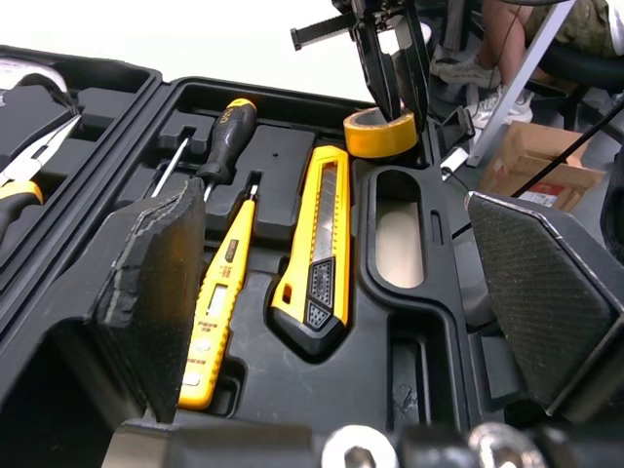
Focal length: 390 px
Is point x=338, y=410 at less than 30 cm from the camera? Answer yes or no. Yes
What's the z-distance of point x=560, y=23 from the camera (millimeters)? About 1092 mm
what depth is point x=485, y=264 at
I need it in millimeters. About 94 mm
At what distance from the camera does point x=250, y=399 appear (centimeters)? About 15.3 cm
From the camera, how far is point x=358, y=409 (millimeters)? About 155 mm
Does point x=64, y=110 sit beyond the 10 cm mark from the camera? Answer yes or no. Yes
